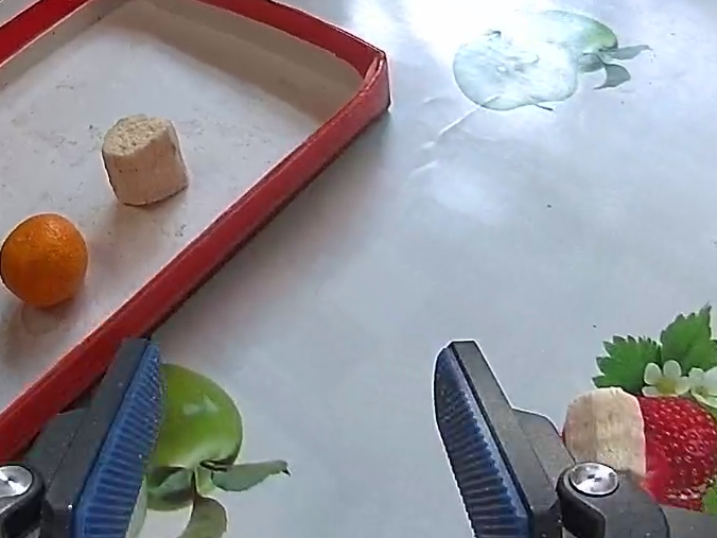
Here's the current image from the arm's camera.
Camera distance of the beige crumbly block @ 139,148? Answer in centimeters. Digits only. 24.7
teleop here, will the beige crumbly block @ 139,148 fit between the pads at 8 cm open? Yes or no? Yes.
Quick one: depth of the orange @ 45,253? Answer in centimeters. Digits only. 22.5
